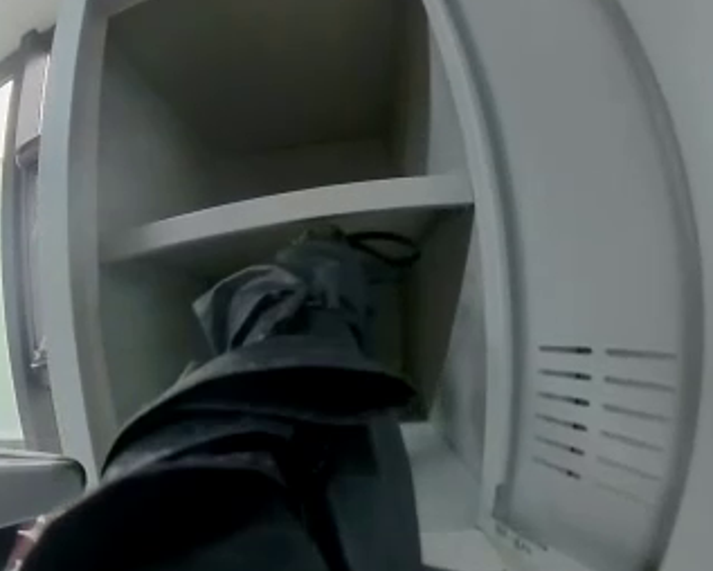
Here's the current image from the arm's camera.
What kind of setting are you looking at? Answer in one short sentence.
I'm looking into an open, pale grey locker or cabinet with a vented door.
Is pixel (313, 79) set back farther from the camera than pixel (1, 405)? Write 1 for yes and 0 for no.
0
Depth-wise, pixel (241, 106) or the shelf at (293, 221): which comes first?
The shelf at (293, 221).
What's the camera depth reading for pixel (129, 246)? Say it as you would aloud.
Twenty-three centimetres.
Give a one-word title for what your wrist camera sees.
Locker
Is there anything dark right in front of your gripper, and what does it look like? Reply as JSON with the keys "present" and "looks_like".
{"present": true, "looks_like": "dark, folded fabric"}
